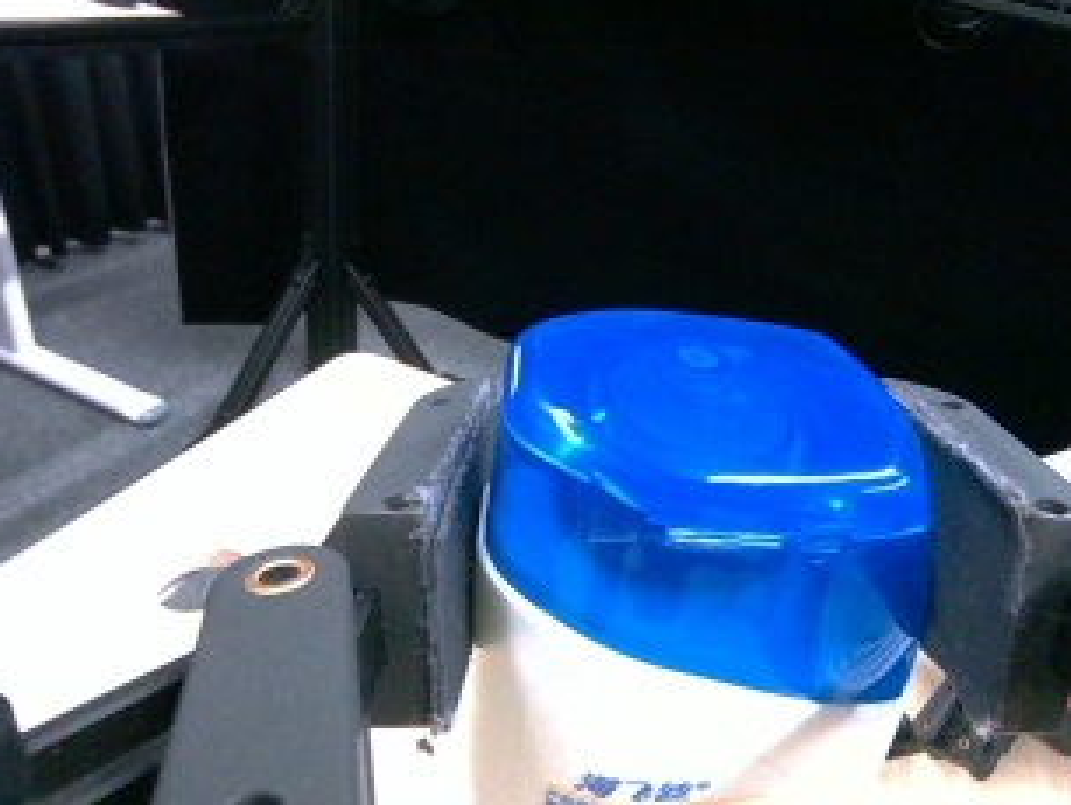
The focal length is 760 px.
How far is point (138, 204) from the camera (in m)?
2.081
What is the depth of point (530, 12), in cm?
124.3
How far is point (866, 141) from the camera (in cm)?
112.6
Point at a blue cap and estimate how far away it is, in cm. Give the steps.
Pixel: (708, 519)
Endpoints: (494, 472), (928, 529)
Span in the image = sqrt((928 - 494)^2 + (529 - 472)^2) = 438 px
Real span: about 4.6 cm
Distance from the camera = focal length * real span / span in the image = 760 * 4.6 / 438 = 8.0 cm
